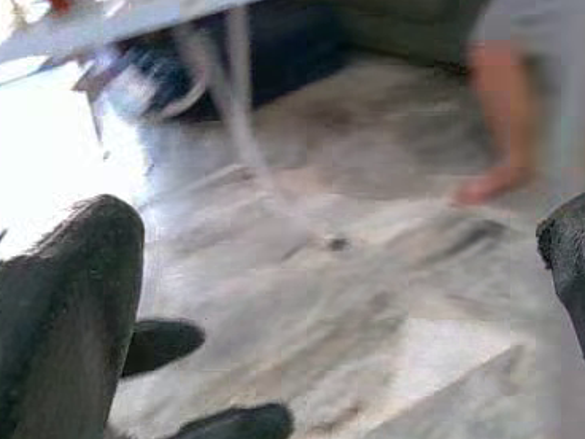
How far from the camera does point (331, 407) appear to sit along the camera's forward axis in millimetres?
1141

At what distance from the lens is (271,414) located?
252 millimetres

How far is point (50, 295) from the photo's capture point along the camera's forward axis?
0.07m

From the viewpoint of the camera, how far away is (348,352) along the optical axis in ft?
4.09

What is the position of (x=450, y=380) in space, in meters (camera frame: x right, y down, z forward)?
(0.276, 0.280, 1.132)

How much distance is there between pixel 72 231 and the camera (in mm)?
82

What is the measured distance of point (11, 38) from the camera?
103.6cm

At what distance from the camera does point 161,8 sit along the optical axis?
3.614ft

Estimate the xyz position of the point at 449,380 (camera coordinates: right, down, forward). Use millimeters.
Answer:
(273, 280, 1133)

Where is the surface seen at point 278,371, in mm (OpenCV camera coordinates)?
(-25, 287, 1243)

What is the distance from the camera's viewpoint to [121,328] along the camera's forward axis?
0.09 m

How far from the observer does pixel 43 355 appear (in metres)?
0.07
